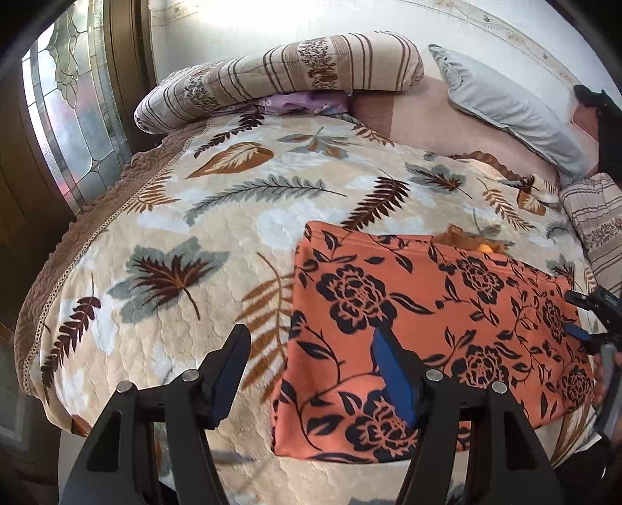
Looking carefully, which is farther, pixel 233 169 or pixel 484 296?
pixel 233 169

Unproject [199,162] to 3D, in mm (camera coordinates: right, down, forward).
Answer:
(-224, -211, 415)

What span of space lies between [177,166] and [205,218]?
211 millimetres

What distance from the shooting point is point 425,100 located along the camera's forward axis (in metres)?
0.45

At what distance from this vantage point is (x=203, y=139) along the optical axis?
0.46m

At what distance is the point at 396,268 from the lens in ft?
0.81

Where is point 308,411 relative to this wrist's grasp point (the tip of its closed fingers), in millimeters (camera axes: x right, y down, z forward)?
(-1, 74, 24)

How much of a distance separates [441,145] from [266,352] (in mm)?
624

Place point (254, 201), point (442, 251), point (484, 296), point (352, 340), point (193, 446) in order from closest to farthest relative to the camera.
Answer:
1. point (193, 446)
2. point (352, 340)
3. point (484, 296)
4. point (442, 251)
5. point (254, 201)

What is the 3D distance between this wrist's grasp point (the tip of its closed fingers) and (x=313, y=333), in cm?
6.4

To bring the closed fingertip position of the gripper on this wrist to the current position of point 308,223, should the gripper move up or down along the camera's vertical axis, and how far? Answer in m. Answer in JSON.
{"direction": "up", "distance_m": 0.081}

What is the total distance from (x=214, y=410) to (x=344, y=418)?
130 millimetres

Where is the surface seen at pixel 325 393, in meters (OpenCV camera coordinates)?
(0.012, 0.099, 0.167)

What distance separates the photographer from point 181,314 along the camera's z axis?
0.22m

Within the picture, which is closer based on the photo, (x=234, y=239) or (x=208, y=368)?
(x=208, y=368)

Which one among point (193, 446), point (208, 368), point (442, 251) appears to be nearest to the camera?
point (193, 446)

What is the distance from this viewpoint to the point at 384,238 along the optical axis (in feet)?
0.90

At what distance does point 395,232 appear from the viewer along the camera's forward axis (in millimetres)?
316

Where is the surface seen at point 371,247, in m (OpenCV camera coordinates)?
(0.070, -0.021, 0.264)

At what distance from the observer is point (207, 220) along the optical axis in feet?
1.01

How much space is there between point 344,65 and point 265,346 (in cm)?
50.5

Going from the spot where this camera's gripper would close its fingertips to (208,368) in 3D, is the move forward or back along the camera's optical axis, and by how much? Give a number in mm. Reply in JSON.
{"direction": "back", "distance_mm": 53}

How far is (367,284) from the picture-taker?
23.1 centimetres

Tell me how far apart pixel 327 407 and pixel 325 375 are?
2.7 centimetres

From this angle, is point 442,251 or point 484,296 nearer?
point 484,296

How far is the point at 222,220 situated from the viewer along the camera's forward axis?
307mm

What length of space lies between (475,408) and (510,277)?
0.29 meters
